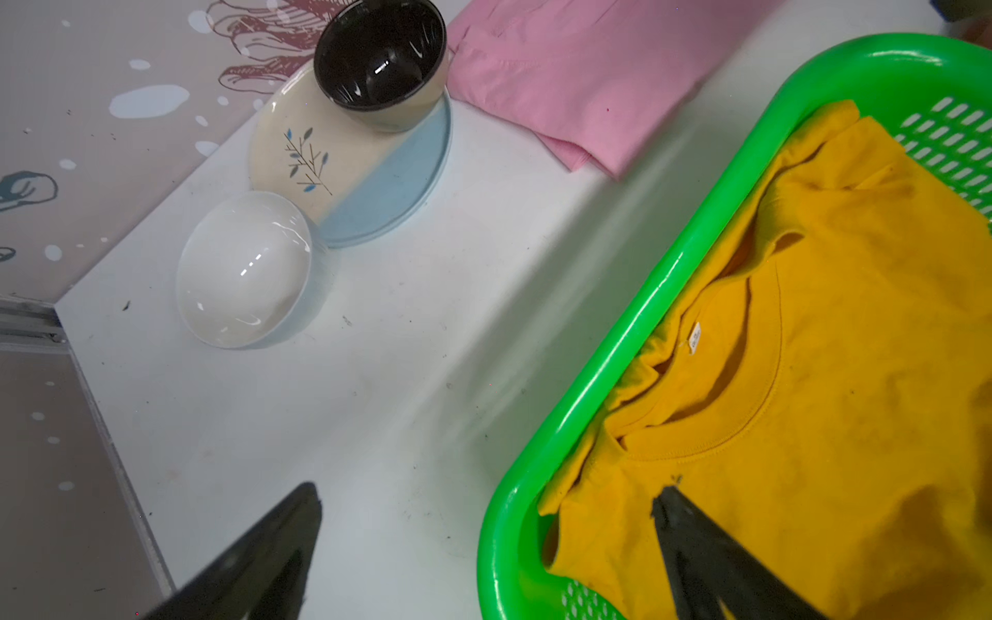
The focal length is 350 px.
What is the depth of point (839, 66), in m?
0.18
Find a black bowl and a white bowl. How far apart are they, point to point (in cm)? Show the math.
Black bowl: pixel (384, 42), depth ≈ 31.1 cm
White bowl: pixel (252, 278), depth ≈ 31.4 cm
Gap in the image plane ≈ 23.2 cm
Depth gap = 31.4 − 31.1 = 0.3 cm
Distance = √(gap in the image plane² + depth gap²) = √(23.2² + 0.3²) = 23.2 cm
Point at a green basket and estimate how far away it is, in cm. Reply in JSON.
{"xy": [869, 70], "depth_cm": 18.7}
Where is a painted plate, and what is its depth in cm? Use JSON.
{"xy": [356, 175], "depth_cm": 33.3}
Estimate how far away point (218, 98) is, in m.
0.38
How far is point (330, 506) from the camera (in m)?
0.28
